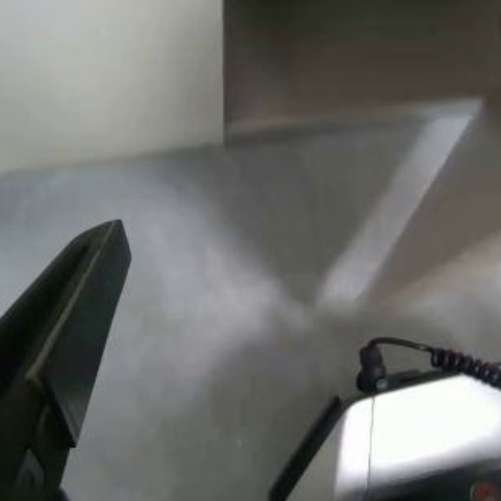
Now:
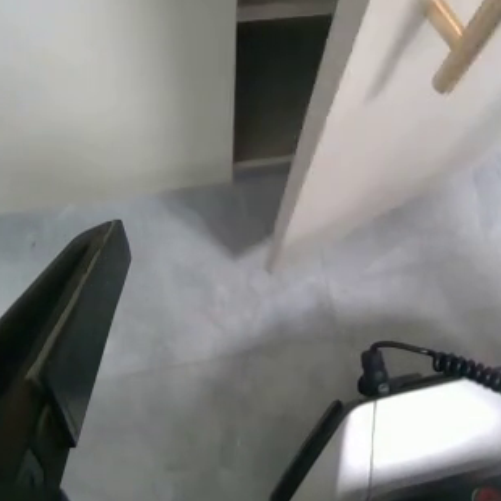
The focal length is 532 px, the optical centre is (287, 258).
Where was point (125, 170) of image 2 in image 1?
[116, 128]
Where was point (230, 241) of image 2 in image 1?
[221, 208]
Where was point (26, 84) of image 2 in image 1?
[18, 29]
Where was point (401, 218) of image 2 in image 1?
[390, 187]
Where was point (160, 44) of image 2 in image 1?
out of view
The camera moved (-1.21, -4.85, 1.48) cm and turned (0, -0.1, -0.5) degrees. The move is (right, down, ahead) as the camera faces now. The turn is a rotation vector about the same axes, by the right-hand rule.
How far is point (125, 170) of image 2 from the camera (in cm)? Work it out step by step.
In image 1: (116, 128)
Lens distortion: small
Corrected for the turn = (116, 128) rotated by (0, 0.1, 0.5) degrees = (118, 127)
Parallax in y = 127 - 170 = -43 px
Pixels from centre = 127 - 258 = -131 px
Depth = (focal length × move down - pixels from centre × move ahead) / parallax = (532 × (-4.85) - (-131) × 1.48) / (-43) = (-2580.2 - (-193.88)) / (-43) = -2386.32 / (-43) = 55.5 cm
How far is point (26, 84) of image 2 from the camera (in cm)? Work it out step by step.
In image 1: (18, 29)
Lens distortion: small
Corrected for the turn = (18, 29) rotated by (0, 0.1, 0.5) degrees = (21, 27)
Parallax in y = 27 - 84 = -57 px
Pixels from centre = 27 - 258 = -231 px
Depth = (focal length × move down - pixels from centre × move ahead) / parallax = (532 × (-4.85) - (-231) × 1.48) / (-57) = (-2580.2 - (-341.88)) / (-57) = -2238.32 / (-57) = 39.3 cm
